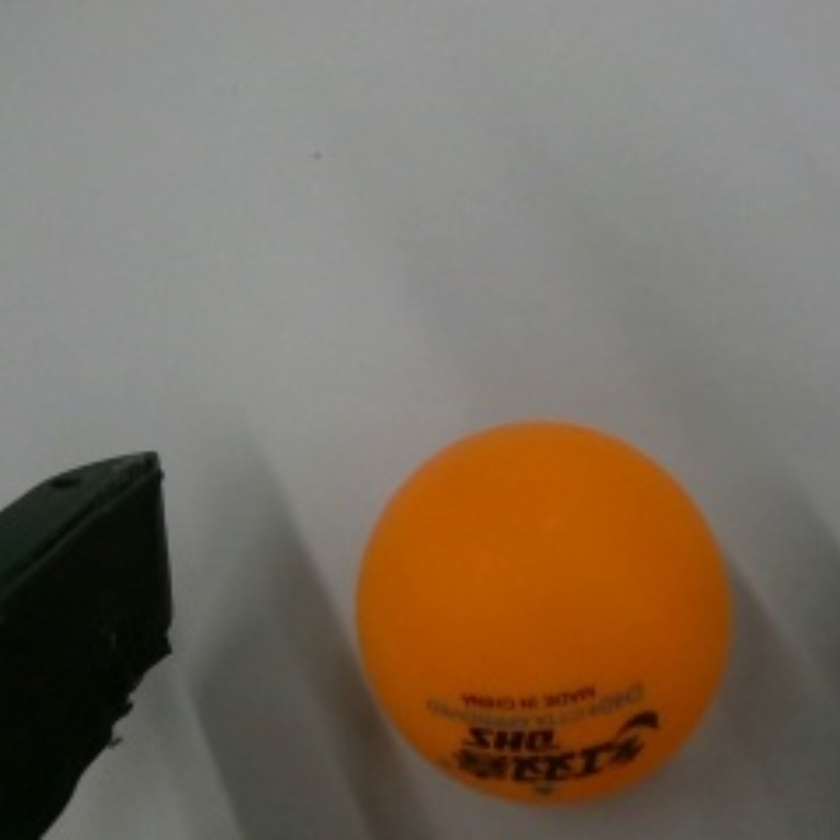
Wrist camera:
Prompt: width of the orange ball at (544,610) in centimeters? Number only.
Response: 3.7

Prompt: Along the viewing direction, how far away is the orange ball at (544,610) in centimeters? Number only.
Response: 6.7

